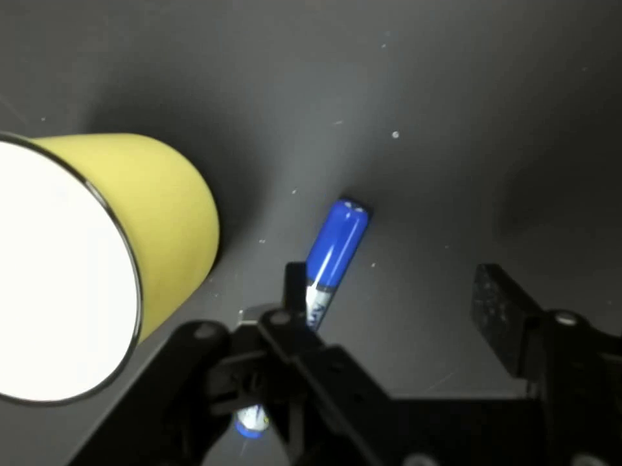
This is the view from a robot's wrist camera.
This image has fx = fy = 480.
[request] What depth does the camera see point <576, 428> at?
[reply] 77 millimeters
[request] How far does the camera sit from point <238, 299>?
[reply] 244 millimeters
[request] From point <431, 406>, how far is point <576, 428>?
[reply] 26 millimeters
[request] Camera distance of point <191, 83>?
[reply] 217 millimeters
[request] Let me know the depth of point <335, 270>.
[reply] 208 millimeters
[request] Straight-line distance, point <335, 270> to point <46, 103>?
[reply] 164 millimeters
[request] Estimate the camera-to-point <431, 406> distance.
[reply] 94 millimeters
